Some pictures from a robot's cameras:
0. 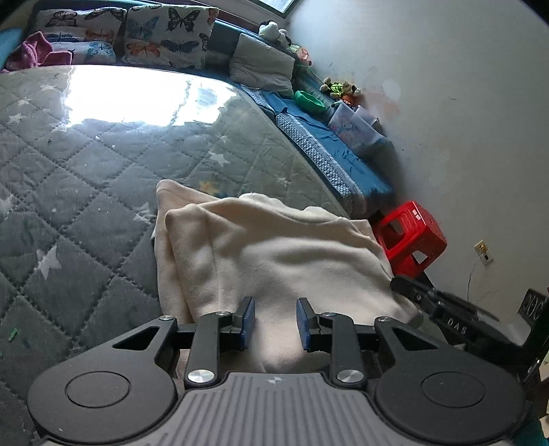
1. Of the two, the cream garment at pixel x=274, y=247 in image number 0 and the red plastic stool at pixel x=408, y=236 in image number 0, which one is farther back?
The red plastic stool
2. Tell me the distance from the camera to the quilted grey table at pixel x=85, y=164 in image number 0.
Around 17.3 cm
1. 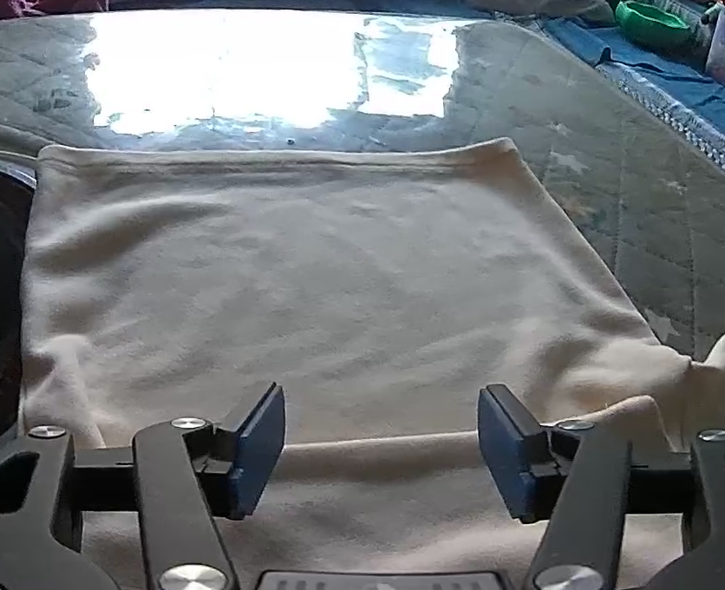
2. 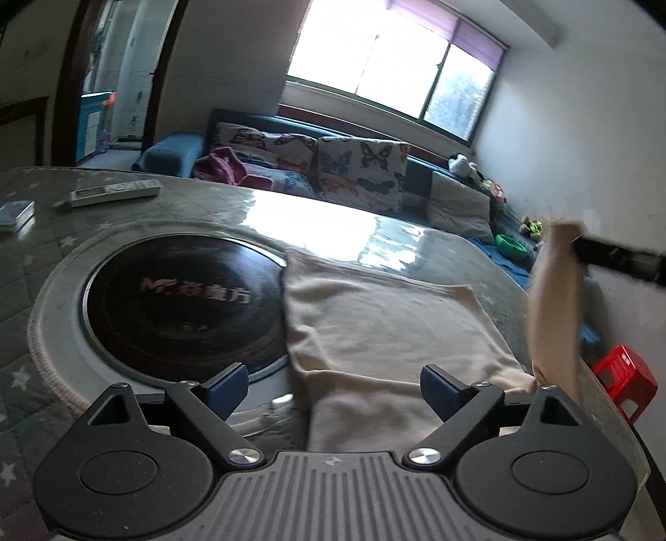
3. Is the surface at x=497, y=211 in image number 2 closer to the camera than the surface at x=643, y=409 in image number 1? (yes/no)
No
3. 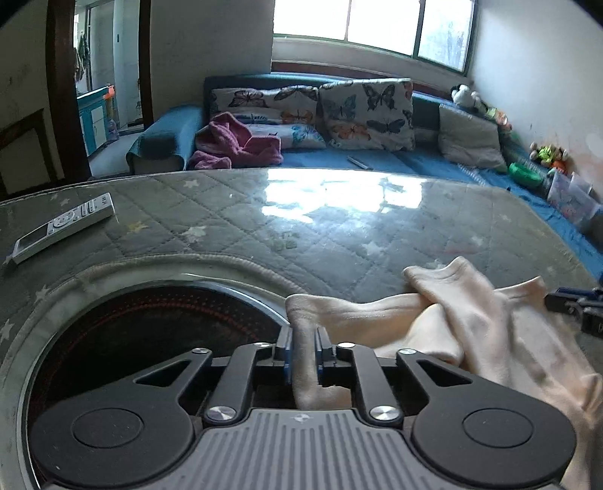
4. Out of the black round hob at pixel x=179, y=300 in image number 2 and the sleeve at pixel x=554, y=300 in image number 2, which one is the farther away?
The black round hob
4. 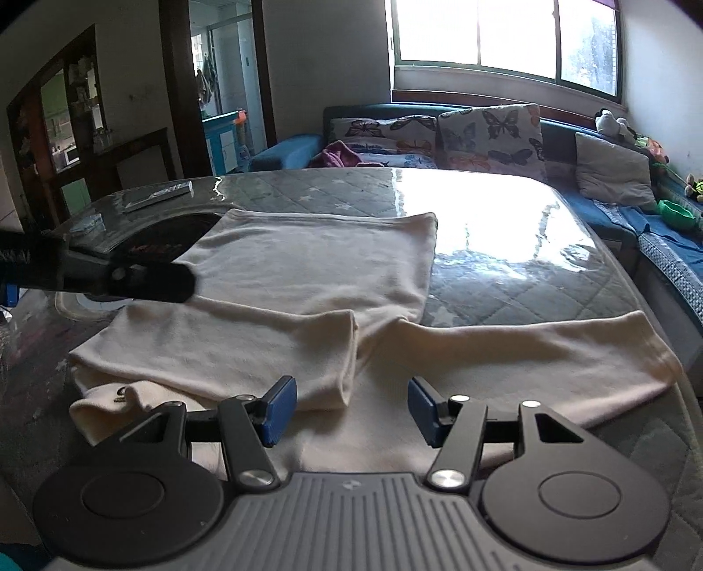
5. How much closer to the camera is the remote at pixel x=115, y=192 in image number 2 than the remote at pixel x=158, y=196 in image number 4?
21.0 cm
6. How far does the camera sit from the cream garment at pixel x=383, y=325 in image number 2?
Around 31.8 cm
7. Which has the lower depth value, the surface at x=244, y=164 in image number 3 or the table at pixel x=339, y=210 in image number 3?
The table at pixel x=339, y=210 in image number 3
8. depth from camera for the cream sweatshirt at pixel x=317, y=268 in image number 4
Around 30.5 cm
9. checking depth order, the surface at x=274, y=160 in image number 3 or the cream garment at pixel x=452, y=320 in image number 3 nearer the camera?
The cream garment at pixel x=452, y=320 in image number 3
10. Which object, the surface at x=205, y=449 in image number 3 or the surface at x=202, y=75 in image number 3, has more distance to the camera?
The surface at x=202, y=75 in image number 3
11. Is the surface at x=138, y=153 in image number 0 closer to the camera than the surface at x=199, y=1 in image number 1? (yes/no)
Yes
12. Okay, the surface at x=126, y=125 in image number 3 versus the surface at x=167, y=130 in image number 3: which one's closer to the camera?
The surface at x=167, y=130 in image number 3
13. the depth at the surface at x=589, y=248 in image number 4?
Around 32.5 cm
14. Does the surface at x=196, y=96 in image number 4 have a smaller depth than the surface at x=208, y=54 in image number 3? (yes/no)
No
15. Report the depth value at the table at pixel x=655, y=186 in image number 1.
Around 43.4 cm
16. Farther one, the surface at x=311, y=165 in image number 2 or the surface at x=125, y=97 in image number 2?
The surface at x=125, y=97 in image number 2
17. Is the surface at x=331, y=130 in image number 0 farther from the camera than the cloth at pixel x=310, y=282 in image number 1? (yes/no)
Yes
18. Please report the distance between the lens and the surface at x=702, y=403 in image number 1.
Around 24.9 cm
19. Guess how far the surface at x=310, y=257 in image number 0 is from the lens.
Around 22.2 cm
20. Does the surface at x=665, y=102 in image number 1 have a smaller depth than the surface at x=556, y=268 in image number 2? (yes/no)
No
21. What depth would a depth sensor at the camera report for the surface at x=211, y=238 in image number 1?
Around 29.1 cm
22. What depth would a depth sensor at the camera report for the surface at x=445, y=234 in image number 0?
Around 162.4 cm
